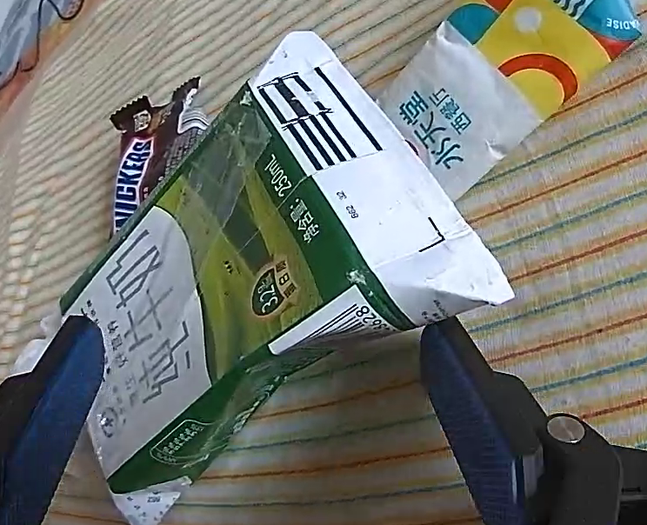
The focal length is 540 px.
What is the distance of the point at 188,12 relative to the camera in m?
0.243

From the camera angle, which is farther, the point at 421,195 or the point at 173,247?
the point at 173,247

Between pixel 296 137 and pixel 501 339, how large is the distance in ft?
0.223

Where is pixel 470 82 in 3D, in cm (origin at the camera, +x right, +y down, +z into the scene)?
(3.6, -4.2, 12.1)

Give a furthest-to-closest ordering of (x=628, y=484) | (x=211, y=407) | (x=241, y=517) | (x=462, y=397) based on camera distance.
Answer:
(x=241, y=517) → (x=211, y=407) → (x=462, y=397) → (x=628, y=484)

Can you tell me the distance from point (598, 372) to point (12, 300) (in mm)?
305

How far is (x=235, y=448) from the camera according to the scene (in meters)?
0.155

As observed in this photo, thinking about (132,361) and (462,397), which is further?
(132,361)

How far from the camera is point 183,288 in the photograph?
139mm

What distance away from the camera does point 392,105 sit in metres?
0.136

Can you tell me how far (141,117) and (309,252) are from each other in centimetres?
14.4

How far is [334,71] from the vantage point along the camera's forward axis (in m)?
0.135

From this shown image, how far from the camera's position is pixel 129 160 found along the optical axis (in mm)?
208

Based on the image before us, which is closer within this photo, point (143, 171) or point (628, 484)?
point (628, 484)

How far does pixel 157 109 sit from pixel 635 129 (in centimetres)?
18.7

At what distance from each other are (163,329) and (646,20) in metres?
0.153

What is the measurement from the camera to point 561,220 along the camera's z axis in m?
0.117

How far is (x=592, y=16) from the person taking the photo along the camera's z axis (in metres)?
0.104

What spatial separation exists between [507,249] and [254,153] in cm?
6.6

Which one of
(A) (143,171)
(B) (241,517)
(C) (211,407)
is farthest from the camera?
(A) (143,171)

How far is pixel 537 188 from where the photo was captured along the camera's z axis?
0.122m

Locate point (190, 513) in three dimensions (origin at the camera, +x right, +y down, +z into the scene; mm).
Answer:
(-40, 83, 158)

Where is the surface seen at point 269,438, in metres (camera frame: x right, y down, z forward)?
(-0.015, 0.051, 0.149)
